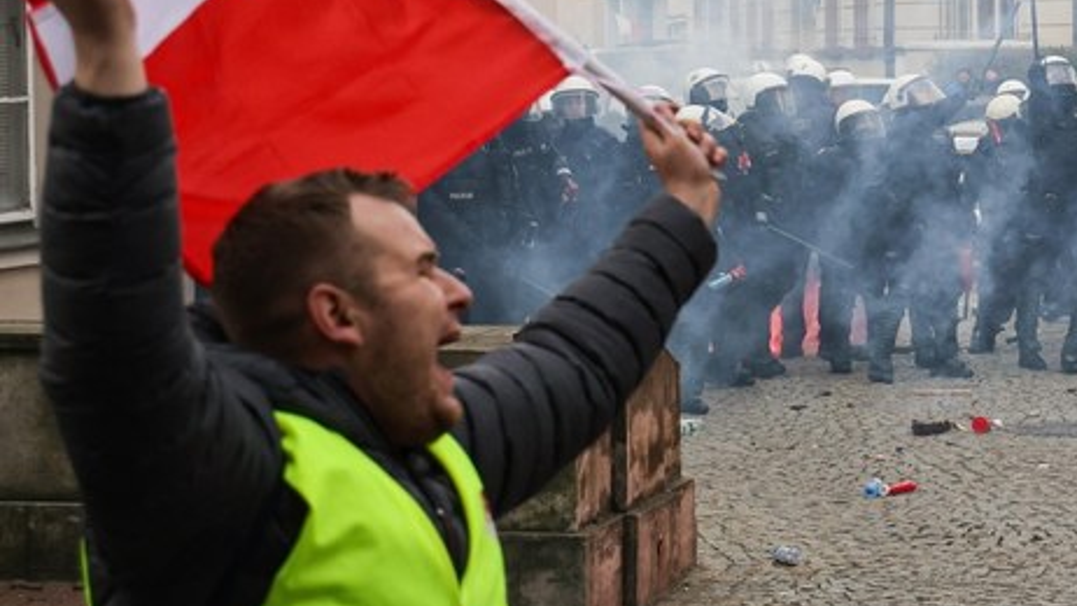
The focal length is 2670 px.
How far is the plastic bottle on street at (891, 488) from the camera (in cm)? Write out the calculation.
Endpoints: (862, 488), (918, 485)
True size ≈ 24.1 cm
Size in pixels = √((918 - 862)² + (488 - 485)²) = 56 px
Distance from the camera = focal length × true size / size in pixels = 2670 × 24.1 / 56 = 1149.1 cm
